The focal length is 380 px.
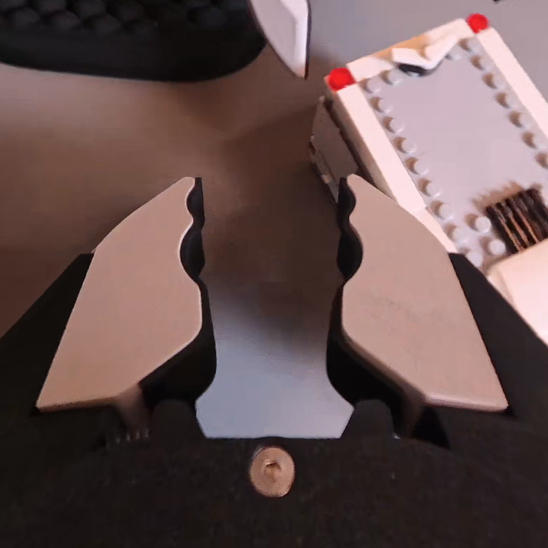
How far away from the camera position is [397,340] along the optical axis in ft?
0.245

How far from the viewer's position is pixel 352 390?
0.080 meters

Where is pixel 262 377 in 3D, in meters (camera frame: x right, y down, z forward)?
(-0.005, 0.044, 0.187)

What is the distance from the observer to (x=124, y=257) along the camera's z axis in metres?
0.091

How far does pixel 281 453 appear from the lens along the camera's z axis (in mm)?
57

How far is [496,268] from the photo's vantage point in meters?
0.113

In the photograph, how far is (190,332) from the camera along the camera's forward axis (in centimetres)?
7.5

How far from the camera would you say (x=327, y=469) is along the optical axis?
0.055m

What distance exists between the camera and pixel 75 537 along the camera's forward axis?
0.050 meters

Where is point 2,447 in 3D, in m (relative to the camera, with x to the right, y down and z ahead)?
(-0.040, 0.024, 0.061)

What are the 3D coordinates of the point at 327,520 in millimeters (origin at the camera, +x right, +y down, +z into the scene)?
(6, 28, 52)

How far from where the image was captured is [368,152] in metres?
0.119
